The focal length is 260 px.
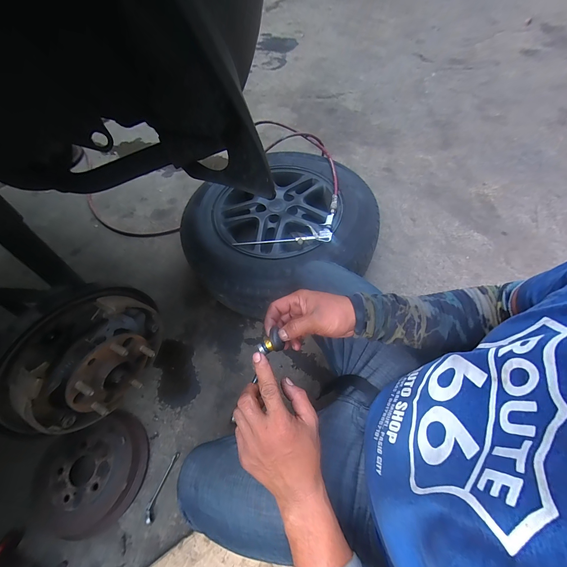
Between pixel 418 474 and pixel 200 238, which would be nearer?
pixel 418 474

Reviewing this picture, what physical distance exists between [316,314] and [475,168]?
4.518ft

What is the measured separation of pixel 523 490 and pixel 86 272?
4.415 ft

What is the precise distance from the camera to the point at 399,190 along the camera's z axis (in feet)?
3.931

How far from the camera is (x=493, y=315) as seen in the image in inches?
13.76

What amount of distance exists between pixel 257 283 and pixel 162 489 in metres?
0.589

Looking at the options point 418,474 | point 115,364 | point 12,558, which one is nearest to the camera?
point 418,474

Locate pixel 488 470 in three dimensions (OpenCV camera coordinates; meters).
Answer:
(0.137, 0.125, 0.171)

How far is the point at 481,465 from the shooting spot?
0.587ft

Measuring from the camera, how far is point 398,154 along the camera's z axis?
1.343m

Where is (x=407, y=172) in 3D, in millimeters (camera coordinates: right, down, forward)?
(611, -551, 1267)

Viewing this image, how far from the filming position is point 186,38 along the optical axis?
277 millimetres

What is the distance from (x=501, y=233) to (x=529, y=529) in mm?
1217

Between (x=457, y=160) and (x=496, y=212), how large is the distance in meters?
0.358

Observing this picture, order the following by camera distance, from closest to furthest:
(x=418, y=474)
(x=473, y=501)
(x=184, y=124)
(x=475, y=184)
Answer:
(x=473, y=501), (x=418, y=474), (x=184, y=124), (x=475, y=184)

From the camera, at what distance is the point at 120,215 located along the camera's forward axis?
1261 mm

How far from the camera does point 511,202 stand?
3.652 feet

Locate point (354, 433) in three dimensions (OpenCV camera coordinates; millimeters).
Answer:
(118, 248, 423)

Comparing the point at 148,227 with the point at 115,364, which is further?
the point at 148,227

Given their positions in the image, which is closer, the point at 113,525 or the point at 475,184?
the point at 113,525

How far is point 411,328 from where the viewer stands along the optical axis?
361 mm

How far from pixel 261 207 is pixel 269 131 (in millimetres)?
923

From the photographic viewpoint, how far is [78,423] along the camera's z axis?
0.431 meters
